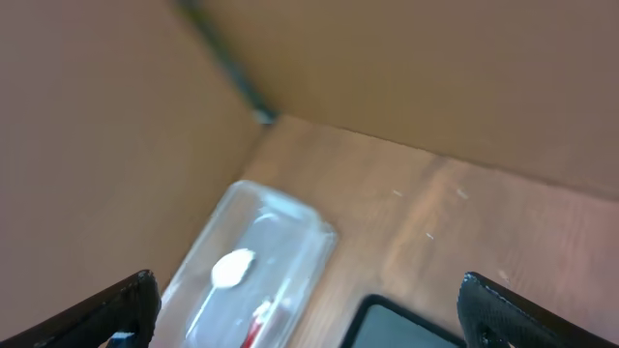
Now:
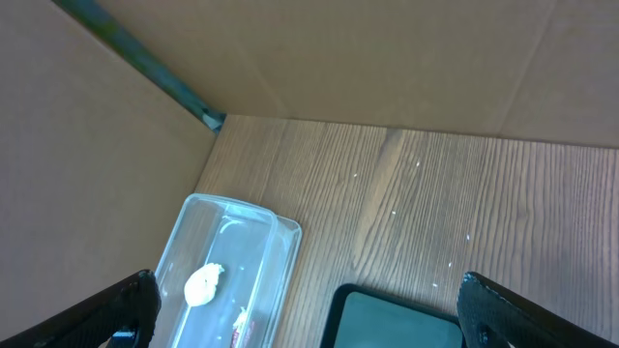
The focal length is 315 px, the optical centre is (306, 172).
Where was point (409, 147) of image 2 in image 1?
[453, 176]
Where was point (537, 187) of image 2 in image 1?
[581, 239]
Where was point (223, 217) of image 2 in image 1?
[263, 208]
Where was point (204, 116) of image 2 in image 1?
[256, 111]
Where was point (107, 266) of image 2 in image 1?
[150, 232]
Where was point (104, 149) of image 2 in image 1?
[172, 124]
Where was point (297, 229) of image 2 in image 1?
[330, 234]
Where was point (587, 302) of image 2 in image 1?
out of view
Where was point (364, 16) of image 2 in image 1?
[443, 46]
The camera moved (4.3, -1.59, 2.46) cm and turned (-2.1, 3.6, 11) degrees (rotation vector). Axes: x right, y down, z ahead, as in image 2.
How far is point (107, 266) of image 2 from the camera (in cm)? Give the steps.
Match in image 1: (150, 232)
Lens distortion: small
Corrected for the turn = (150, 232) rotated by (2.1, -3.6, -11) degrees = (140, 253)
Shift in x = 140 − 107 = 33 px
Pixels from centre = 140 − 306 = -166 px
Depth = (focal length × move right − pixels from centre × move ahead) ÷ shift = (315 × 4.3 − (-166) × 2.46) ÷ 33 = (1354.5 − (-408.36)) ÷ 33 = 1762.86 ÷ 33 = 53.4 cm
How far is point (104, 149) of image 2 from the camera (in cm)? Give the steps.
Match in image 1: (172, 124)
Lens distortion: small
Corrected for the turn = (172, 124) rotated by (2.1, -3.6, -11) degrees = (139, 140)
Shift in x = 139 − 104 = 35 px
Pixels from centre = 139 − 306 = -167 px
Depth = (focal length × move right − pixels from centre × move ahead) ÷ shift = (315 × 4.3 − (-167) × 2.46) ÷ 35 = (1354.5 − (-410.82)) ÷ 35 = 1765.32 ÷ 35 = 50.4 cm
